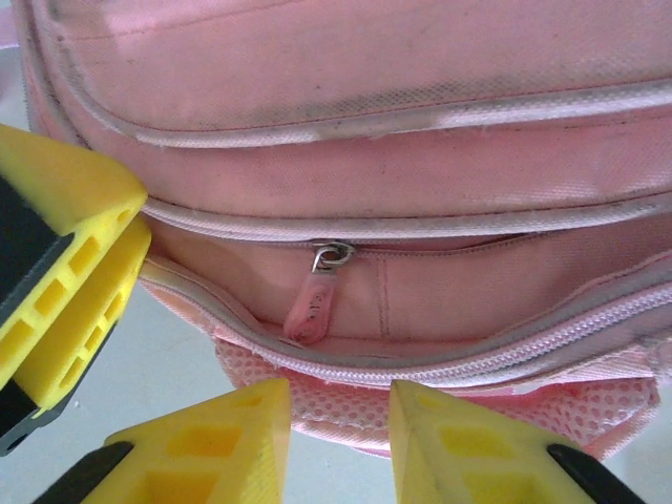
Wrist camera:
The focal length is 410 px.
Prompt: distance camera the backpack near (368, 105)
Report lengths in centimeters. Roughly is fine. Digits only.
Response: 10

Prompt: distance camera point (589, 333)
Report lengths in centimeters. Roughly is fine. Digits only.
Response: 10

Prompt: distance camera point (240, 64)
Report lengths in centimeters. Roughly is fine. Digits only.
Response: 11

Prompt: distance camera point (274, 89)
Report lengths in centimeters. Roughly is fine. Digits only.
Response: 11

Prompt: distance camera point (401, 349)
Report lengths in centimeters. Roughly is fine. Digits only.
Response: 12

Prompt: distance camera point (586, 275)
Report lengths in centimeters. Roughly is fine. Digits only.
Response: 10

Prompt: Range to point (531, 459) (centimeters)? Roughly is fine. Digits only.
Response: 6

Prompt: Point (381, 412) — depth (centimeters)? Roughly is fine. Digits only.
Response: 12

